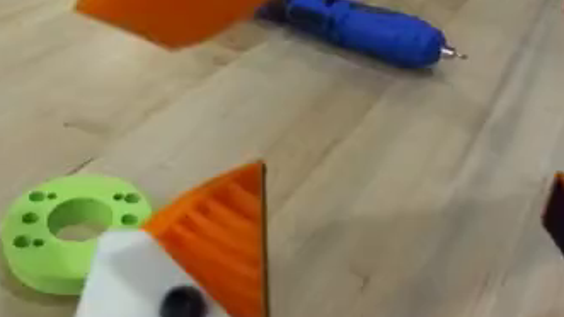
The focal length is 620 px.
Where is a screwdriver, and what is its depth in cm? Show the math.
Location: (362, 26)
Edge pixels: (349, 49), (364, 6)
Size in pixels = √((364 - 349)² + (49 - 6)²) = 46 px
Real size ≈ 4.3 cm
Distance from the camera = focal length × real size / size in pixels = 620 × 4.3 / 46 = 58.0 cm
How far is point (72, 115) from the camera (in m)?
0.489
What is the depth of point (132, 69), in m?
0.551
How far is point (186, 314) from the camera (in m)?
0.152
